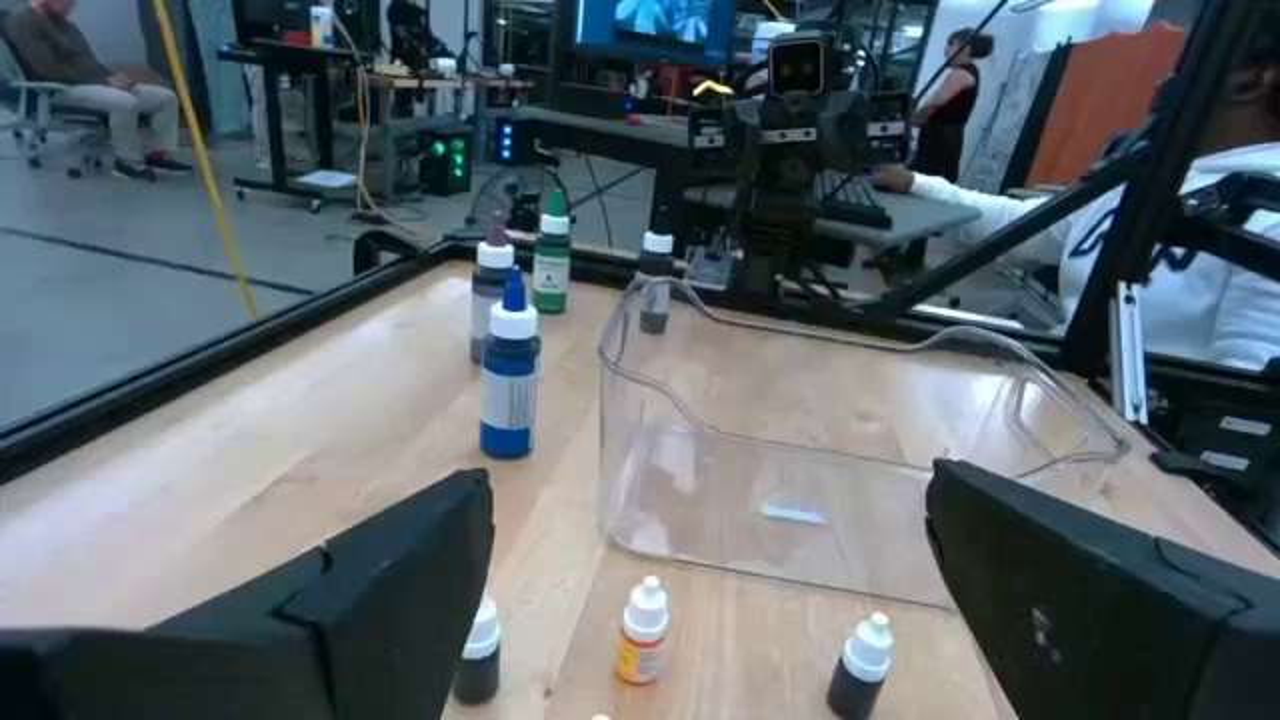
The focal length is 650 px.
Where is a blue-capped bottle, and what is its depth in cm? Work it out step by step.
Pixel: (513, 347)
Edges: (485, 360), (537, 363)
Span in pixels = sqrt((537 - 485)^2 + (363 - 360)^2) = 52 px
Physical span: about 3.0 cm
Depth = focal length * physical span / span in pixels = 650 * 3.0 / 52 = 37.5 cm
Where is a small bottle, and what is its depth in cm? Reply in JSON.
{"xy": [647, 619], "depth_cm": 25.7}
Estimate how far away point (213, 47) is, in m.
3.72
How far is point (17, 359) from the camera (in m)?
1.99
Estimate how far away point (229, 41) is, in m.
3.73
